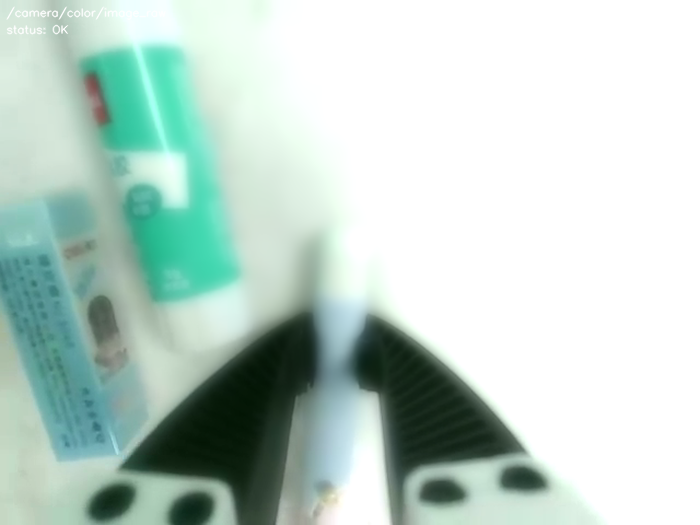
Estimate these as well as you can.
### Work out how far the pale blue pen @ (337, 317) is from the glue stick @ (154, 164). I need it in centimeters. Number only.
5.9

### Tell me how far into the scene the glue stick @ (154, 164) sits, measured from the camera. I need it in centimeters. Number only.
11.8

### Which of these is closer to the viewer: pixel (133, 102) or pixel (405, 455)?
pixel (405, 455)

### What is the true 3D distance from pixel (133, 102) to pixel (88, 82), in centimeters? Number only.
1.2

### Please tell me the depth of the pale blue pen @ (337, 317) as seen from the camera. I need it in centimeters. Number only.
13.2

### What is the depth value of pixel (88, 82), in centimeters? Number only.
11.5

